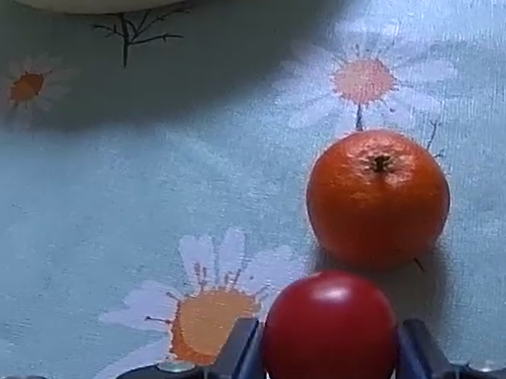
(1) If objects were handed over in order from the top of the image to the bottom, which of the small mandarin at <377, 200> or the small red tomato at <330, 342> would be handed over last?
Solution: the small red tomato
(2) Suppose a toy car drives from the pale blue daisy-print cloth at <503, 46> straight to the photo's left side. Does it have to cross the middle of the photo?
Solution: yes
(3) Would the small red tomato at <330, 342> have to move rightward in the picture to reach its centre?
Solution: no
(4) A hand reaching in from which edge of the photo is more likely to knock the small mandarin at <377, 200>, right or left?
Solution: right
